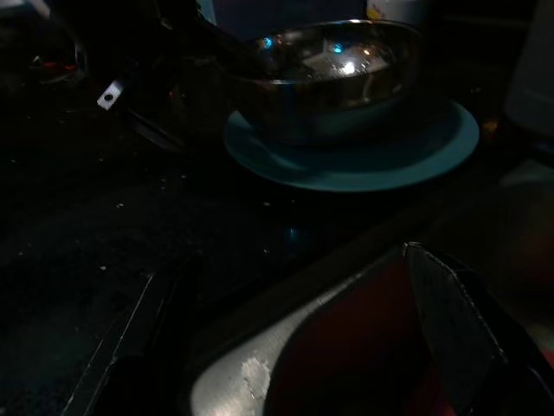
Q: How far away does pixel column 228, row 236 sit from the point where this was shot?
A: ~0.246 metres
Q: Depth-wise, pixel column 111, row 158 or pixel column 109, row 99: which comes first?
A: pixel column 109, row 99
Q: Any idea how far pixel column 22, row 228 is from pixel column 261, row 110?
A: ~0.206 metres
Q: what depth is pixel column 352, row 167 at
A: ~0.268 metres
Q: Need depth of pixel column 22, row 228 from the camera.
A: ~0.270 metres
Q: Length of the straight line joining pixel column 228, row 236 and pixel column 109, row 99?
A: ~0.129 metres
